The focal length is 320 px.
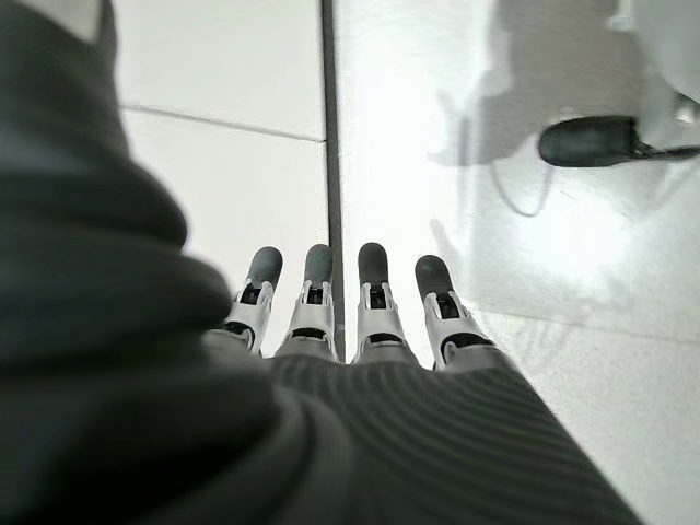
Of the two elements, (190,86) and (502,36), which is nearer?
(190,86)

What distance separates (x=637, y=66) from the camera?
41.4cm

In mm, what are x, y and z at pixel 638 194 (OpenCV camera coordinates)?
(414, -93, 415)

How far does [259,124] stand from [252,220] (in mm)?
131

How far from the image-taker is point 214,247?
0.396 m

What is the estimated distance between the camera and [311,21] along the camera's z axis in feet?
1.705

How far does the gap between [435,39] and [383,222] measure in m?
0.311

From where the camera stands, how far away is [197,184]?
371 millimetres

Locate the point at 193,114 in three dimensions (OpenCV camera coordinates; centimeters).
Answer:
(-14.2, -16.7, 35.9)

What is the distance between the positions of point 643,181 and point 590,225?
0.078 m

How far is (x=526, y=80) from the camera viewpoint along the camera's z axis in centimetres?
47.7

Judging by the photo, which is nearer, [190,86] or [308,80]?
[190,86]

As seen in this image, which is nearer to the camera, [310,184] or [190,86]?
[190,86]

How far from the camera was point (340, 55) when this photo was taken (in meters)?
0.590

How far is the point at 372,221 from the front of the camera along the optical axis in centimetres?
63.6

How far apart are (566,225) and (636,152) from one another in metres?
0.117

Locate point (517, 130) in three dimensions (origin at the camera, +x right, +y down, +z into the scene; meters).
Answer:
(0.297, -0.203, 0.487)

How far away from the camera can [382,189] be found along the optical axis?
617 mm

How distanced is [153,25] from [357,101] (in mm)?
371

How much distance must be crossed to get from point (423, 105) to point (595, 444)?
23.79 inches

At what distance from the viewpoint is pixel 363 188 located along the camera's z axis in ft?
2.069
